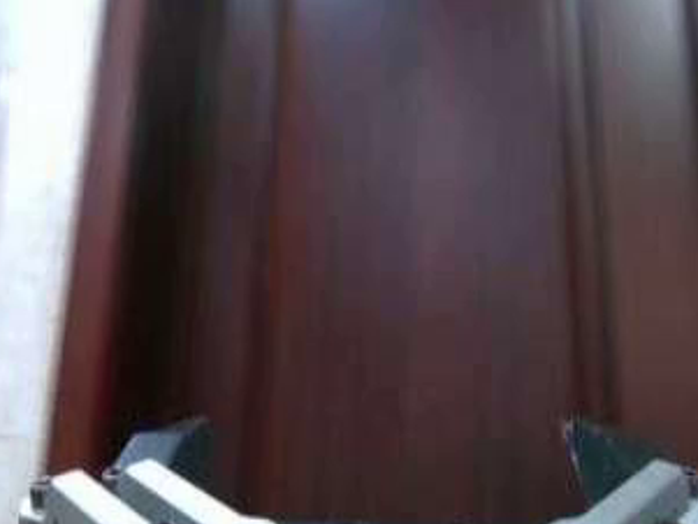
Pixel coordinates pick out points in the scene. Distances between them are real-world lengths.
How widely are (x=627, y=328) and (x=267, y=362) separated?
0.421 metres

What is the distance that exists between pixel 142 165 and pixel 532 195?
0.489 m

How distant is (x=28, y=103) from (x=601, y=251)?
0.790 m

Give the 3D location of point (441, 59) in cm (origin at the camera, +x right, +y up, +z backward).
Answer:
(11.7, 19.4, -94.4)

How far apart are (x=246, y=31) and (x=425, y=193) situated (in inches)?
13.89

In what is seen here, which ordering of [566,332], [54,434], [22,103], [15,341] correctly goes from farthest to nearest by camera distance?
[22,103]
[15,341]
[54,434]
[566,332]

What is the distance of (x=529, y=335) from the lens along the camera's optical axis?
818 millimetres

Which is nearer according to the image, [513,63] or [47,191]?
[513,63]

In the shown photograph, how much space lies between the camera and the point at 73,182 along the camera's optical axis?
0.996 m

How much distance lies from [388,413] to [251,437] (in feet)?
0.577

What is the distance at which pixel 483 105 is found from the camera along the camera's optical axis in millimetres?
906

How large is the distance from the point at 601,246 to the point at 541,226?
68 mm

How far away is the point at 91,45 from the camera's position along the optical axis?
1.044 meters

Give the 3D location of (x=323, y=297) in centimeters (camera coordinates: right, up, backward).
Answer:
(-3.2, -3.2, -93.1)

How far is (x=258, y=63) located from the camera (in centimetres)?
106.1

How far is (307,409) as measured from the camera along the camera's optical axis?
2.964 ft

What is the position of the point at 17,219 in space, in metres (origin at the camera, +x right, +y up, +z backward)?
(-0.450, 0.045, -1.017)

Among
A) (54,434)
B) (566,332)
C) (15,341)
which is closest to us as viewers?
(566,332)

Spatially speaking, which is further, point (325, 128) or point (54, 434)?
point (325, 128)

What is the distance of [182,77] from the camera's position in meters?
1.058

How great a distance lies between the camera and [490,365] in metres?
0.828

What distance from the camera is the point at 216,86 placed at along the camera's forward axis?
107.8cm
